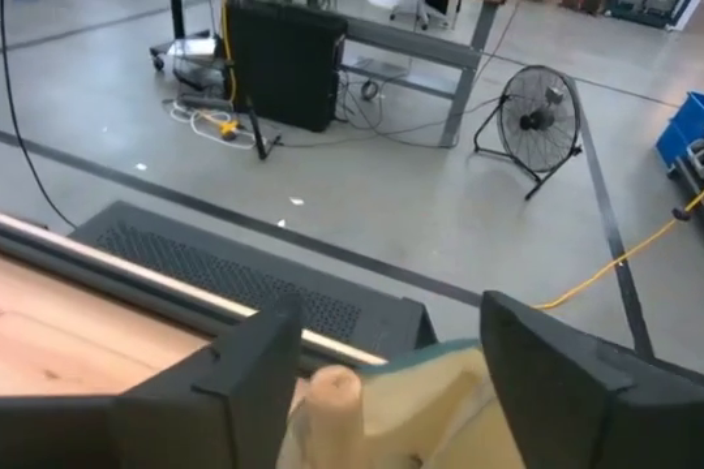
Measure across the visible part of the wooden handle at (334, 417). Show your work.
Physical span ≈ 1.5 cm
Edges: (309, 417), (361, 417)
Span in the image = 361 − 309 = 52 px
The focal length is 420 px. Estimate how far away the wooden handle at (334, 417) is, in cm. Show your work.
Distance = focal length × physical span ÷ span in the image = 420 × 1.5 ÷ 52 = 12.1 cm
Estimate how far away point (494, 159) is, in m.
2.482
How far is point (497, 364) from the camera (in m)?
0.095
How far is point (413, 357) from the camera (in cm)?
16.3
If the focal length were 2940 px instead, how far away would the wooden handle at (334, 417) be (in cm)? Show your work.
Distance = focal length × physical span ÷ span in the image = 2940 × 1.5 ÷ 52 = 84.8 cm
